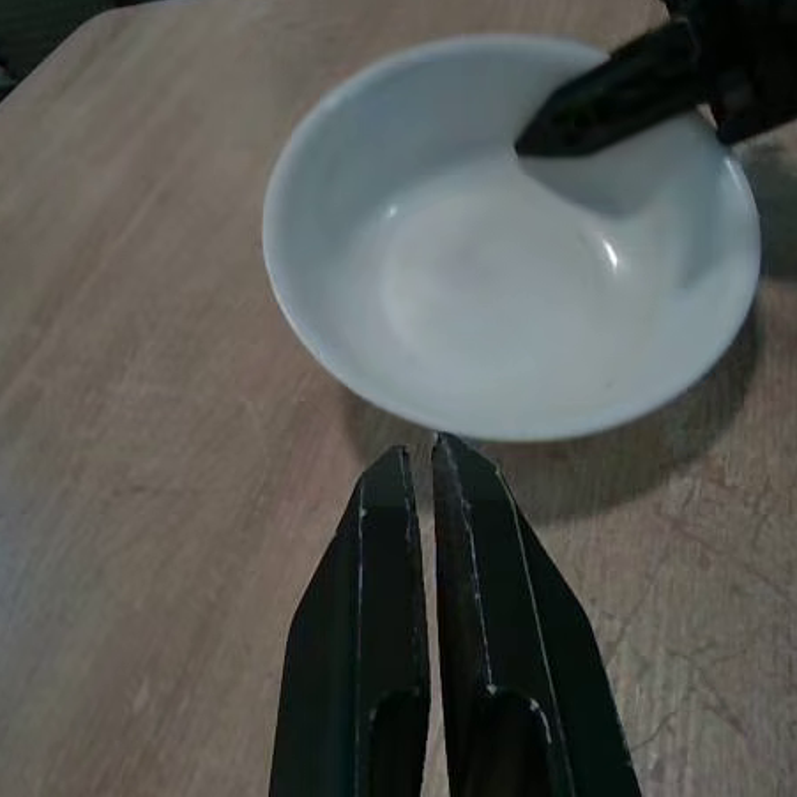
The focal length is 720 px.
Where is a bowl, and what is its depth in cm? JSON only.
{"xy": [495, 294], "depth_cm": 24.9}
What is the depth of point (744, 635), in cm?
17.2
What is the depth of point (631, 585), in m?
0.187
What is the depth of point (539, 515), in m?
0.207
